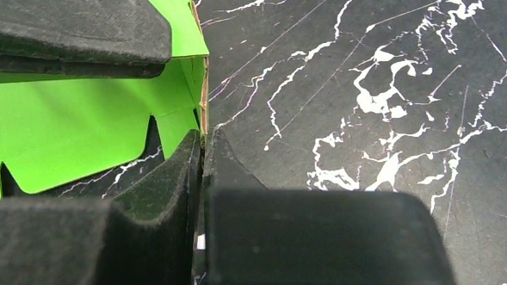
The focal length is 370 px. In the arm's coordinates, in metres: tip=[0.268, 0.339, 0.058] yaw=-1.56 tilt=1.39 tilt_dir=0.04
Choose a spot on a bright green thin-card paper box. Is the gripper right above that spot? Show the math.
Bright green thin-card paper box: pixel (57, 128)
Going straight down, the gripper lands at: (217, 170)
Gap right in the image ≈ -0.087 m
Gap up in the image ≈ 0.025 m
Image right, in the arm's axes = (cos(yaw), sin(yaw)) = (cos(-1.56), sin(-1.56)) = (0.011, -1.000)
Image up, in the arm's axes = (-sin(yaw), cos(yaw)) = (1.000, 0.011)
Move = gap right × image right + gap up × image up = -0.087 × (0.011, -1.000) + 0.025 × (1.000, 0.011) = (0.024, 0.087) m
Target = tip + move = (0.268, 0.339) + (0.024, 0.087) = (0.292, 0.426) m
Length of the move = √(0.024² + 0.087²) = 0.090 m
Lined up (within 0.02 m)? 0.090 ≥ 0.02, so no
